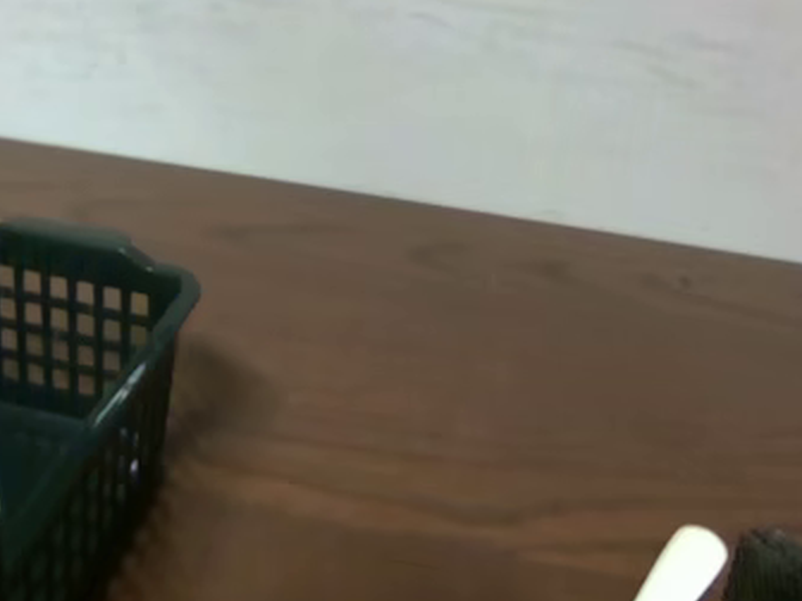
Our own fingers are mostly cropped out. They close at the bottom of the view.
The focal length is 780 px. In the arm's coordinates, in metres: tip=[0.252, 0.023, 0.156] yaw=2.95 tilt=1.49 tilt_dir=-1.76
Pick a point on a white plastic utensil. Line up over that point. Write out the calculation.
White plastic utensil: at (702, 561)
Going straight down, the gripper lands: below the image
Gap right in the image ≈ 0.155 m
Gap up in the image ≈ 0.166 m
Image right, in the arm's axes = (cos(yaw), sin(yaw)) = (cos(2.95), sin(2.95)) = (-0.982, 0.190)
Image up, in the arm's axes = (-sin(yaw), cos(yaw)) = (-0.190, -0.982)
Move = gap right × image right + gap up × image up = 0.155 × (-0.982, 0.190) + 0.166 × (-0.190, -0.982) = (-0.184, -0.134) m
New position = tip + move = (0.252, 0.023) + (-0.184, -0.134) = (0.068, -0.111) m
Distance to move = √((-0.184)² + (-0.134)²) = 0.228 m
Lined up before moving (within 0.02 m)? 0.228 ≥ 0.02, so no
